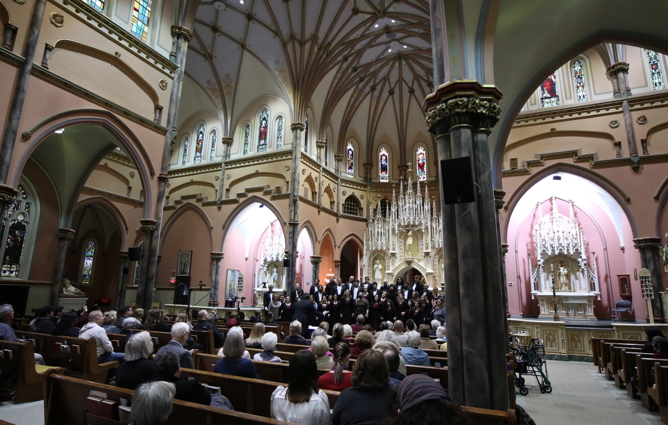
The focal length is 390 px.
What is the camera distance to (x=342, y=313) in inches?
470

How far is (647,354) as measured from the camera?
21.0 ft

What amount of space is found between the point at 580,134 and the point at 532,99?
2553mm

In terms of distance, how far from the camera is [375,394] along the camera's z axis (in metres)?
2.59

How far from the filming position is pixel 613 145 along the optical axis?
1575 cm

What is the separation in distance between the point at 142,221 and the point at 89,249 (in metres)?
11.9

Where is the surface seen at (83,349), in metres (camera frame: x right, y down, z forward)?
(-3.65, 2.00, 5.67)

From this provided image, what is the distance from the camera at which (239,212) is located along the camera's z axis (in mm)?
20562

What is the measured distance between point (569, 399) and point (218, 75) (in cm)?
2073

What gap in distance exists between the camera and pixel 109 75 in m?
11.5

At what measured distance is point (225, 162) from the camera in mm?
21406

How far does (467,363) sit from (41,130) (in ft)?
35.0

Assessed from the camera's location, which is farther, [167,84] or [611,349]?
[167,84]

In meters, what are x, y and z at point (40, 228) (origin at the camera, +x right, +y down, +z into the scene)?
(-10.37, 0.57, 13.73)

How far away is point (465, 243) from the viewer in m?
5.00

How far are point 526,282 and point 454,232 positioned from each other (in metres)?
14.2

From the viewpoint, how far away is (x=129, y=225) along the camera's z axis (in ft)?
62.0

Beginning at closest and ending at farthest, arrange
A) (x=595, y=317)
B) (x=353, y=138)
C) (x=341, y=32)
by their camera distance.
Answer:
(x=595, y=317), (x=341, y=32), (x=353, y=138)

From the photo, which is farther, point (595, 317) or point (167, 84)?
point (595, 317)

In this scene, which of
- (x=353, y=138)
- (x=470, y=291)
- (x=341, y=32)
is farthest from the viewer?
(x=353, y=138)

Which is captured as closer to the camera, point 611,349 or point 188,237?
point 611,349

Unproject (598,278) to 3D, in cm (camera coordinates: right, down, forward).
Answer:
(1135, 282, 1664)

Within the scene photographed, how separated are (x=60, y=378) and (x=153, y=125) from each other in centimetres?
1096
